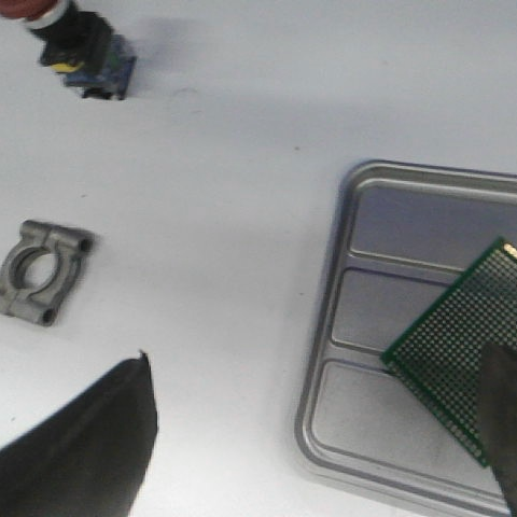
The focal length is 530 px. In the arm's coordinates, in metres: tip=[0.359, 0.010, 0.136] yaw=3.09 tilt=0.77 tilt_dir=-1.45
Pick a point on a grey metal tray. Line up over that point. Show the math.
Grey metal tray: at (415, 223)
Spot straight below the gripper: (367, 430)
Error right in the image ≈ 0.029 m
Error up in the image ≈ 0.094 m
Image right, in the arm's axes = (cos(yaw), sin(yaw)) = (cos(3.09), sin(3.09)) = (-0.999, 0.052)
Image up, in the arm's axes = (-sin(yaw), cos(yaw)) = (-0.052, -0.999)
Move = error right × image right + error up × image up = 0.029 × (-0.999, 0.052) + 0.094 × (-0.052, -0.999) = (-0.034, -0.092) m
New position = tip + move = (0.359, 0.010) + (-0.034, -0.092) = (0.325, -0.082) m
Length of the move = √((-0.034)² + (-0.092)²) = 0.098 m
Lined up already (within 0.02 m)? 0.098 ≥ 0.02, so no
